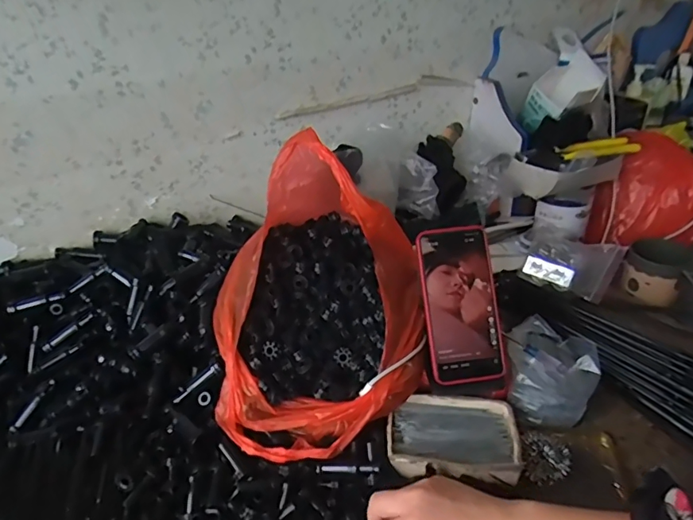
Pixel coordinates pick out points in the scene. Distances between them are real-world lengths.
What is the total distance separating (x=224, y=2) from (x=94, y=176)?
0.934 feet

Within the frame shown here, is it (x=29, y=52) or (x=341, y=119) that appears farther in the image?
(x=341, y=119)

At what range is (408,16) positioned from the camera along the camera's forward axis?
77.2 centimetres

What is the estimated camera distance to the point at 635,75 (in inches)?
40.23

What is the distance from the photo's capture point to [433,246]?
533 mm

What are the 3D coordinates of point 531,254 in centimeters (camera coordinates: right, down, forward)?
(29.6, -0.8, 78.7)

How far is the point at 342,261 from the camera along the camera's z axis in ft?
1.884

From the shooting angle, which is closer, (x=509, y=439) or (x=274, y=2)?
(x=509, y=439)

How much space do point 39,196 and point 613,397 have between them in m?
0.746

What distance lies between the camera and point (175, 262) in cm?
62.9

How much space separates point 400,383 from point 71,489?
31.9cm

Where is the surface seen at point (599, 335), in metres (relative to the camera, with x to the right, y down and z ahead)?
(0.304, 0.090, 0.589)

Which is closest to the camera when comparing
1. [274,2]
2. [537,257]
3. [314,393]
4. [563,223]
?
[314,393]

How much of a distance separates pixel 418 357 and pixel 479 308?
0.084 metres

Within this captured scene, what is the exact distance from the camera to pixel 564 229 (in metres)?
0.859

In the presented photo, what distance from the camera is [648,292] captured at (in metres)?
0.747

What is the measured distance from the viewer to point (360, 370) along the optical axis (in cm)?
49.8

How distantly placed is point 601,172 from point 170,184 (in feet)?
2.359

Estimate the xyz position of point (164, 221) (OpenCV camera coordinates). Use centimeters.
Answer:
(-26.9, -5.7, 72.8)

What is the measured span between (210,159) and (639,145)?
2.352 ft

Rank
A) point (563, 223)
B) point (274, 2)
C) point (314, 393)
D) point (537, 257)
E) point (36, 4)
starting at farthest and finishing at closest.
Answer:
point (563, 223), point (537, 257), point (274, 2), point (36, 4), point (314, 393)

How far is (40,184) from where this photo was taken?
24.83 inches

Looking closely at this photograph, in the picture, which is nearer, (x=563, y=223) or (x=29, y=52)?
(x=29, y=52)
